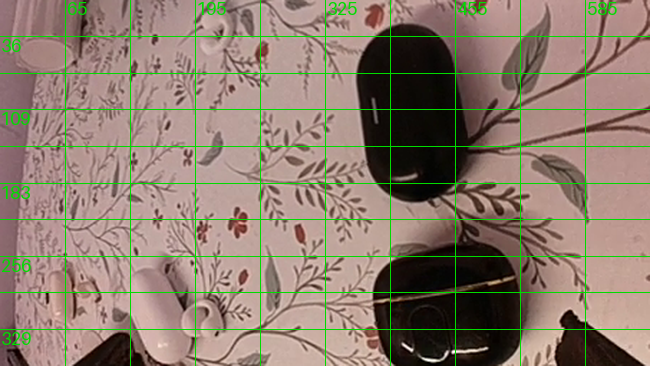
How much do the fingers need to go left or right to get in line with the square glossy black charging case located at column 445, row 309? Right by 3.1 centimeters
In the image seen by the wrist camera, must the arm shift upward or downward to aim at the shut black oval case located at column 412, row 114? Up
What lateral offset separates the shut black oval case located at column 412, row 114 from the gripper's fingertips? Right by 2.3 centimeters
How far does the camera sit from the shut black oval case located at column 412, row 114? 16.6 centimeters
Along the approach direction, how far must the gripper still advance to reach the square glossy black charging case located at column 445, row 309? 4.1 centimeters
